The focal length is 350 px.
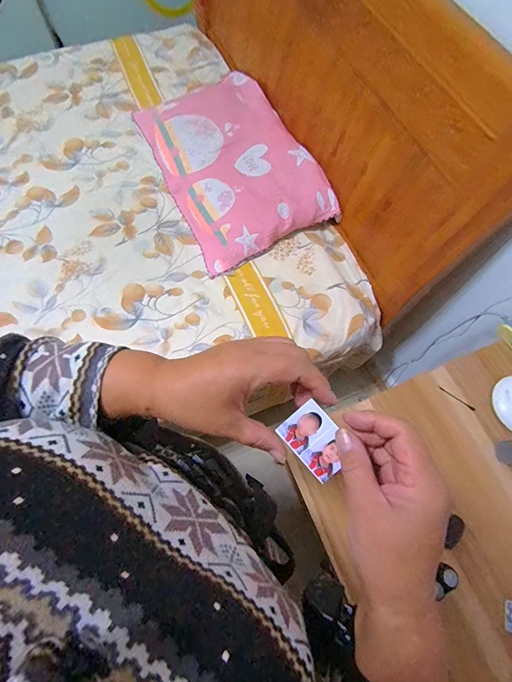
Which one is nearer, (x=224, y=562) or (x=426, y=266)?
(x=224, y=562)

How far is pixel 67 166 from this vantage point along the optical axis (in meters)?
1.18

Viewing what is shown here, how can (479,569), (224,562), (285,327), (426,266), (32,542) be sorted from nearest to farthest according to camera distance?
(32,542) → (224,562) → (479,569) → (426,266) → (285,327)

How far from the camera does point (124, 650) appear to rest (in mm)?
170

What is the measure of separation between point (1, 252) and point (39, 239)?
4.31 inches

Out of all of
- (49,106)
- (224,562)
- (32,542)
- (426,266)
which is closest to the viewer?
(32,542)

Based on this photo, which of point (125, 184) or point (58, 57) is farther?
point (58, 57)

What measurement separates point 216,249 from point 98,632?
3.181ft

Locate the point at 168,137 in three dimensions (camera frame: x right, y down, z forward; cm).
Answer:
(-28.8, -67.5, 116.2)

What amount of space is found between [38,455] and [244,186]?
0.99 metres

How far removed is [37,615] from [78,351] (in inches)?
7.08

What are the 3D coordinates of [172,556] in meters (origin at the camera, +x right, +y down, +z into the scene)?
(-0.053, 0.137, 0.222)

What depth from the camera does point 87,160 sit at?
1191 mm

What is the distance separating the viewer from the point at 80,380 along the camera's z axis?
27.1cm

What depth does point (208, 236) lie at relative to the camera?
1.05m

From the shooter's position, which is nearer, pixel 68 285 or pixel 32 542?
pixel 32 542

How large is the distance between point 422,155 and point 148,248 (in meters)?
0.77

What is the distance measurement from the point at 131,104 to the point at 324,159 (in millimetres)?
773

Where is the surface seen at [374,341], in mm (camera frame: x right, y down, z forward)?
(353, 2, 1049)

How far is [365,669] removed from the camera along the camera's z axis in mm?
243

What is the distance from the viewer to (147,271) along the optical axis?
1035 millimetres

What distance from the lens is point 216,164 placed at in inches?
43.16

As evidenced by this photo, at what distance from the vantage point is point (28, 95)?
4.214ft
